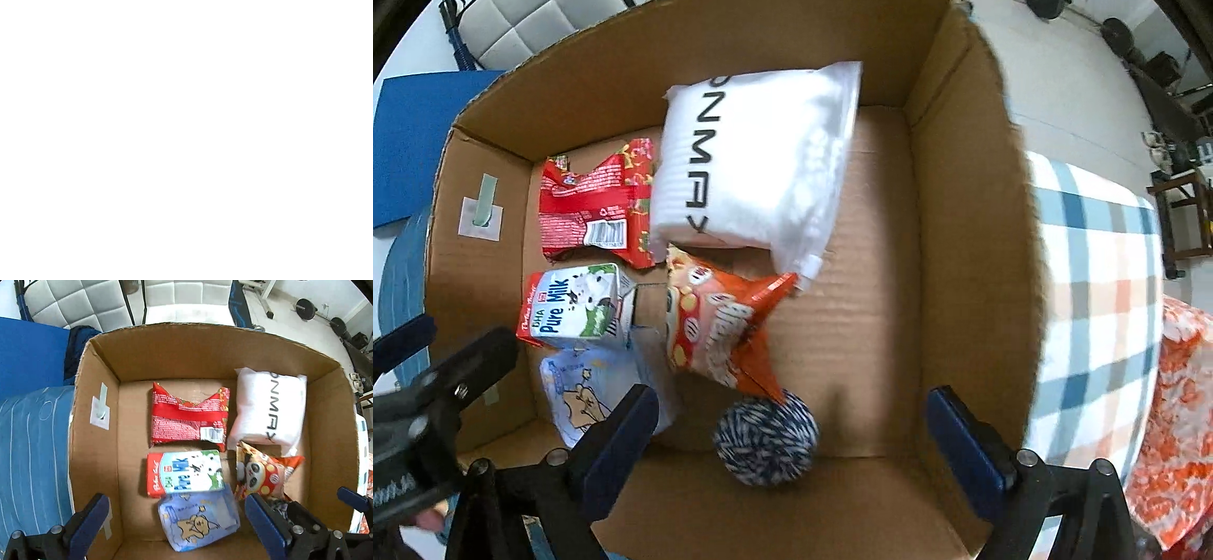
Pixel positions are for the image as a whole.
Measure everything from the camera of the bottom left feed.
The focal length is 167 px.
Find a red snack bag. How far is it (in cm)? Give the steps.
Location: (188, 420)
Endpoints: (151, 414), (227, 419)
Size in pixels = sqrt((227 - 151)**2 + (419 - 414)**2) = 76 px
Physical size ~ 9.5 cm
Distance from the camera = focal length * physical size / size in pixels = 167 * 9.5 / 76 = 20.9 cm
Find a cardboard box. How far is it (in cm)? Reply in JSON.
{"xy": [99, 467], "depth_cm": 17.3}
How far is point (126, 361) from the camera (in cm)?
18.3
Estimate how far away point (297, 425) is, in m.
0.18
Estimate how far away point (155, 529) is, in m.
0.22
